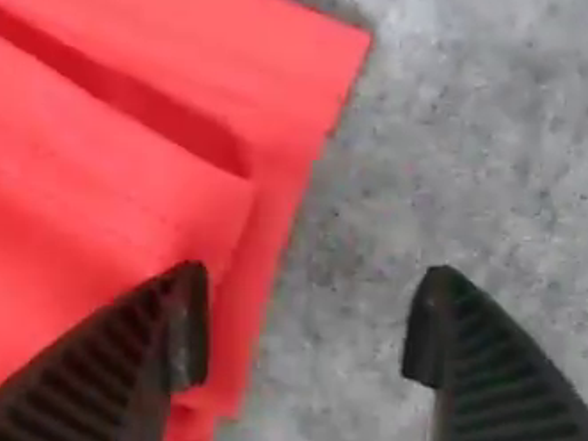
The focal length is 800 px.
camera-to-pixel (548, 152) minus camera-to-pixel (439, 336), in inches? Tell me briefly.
It's 1.2 inches deeper.

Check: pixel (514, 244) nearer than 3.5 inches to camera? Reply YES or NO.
NO

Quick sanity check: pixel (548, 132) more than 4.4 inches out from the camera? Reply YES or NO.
YES

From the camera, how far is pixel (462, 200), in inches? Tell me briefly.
5.7 inches, roughly.

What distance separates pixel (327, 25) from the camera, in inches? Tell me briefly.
It's 4.9 inches away.

